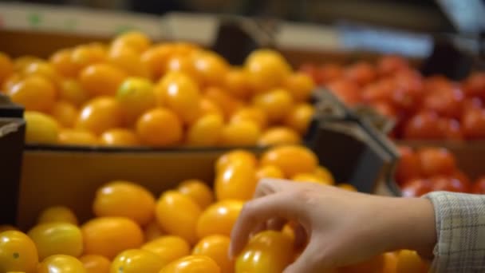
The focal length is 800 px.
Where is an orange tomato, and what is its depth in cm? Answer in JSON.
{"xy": [124, 202], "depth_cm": 84.4}
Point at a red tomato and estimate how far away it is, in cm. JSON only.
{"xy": [436, 161], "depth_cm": 105.7}
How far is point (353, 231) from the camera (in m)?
0.68
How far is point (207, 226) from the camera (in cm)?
80.7
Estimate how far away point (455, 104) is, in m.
1.27
